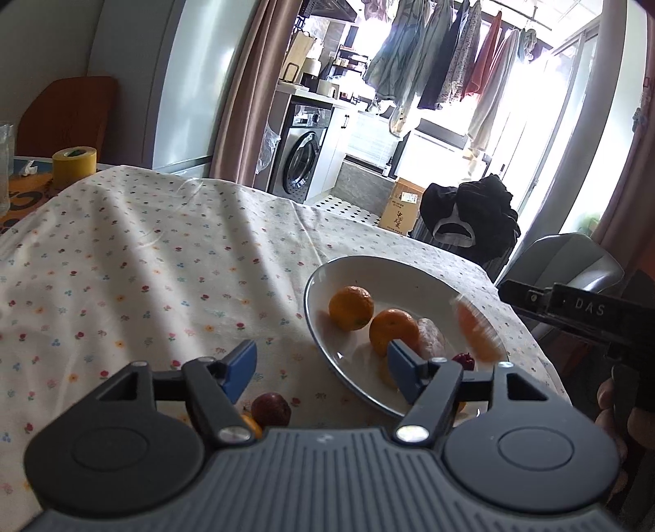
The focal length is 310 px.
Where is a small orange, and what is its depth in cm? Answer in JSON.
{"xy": [351, 305], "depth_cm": 24.4}
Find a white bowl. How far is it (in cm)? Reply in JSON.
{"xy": [394, 285], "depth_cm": 31.9}
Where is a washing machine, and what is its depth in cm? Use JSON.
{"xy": [306, 122], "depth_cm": 161.7}
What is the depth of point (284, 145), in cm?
152.1
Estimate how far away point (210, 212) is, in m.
0.377
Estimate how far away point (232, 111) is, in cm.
99.9
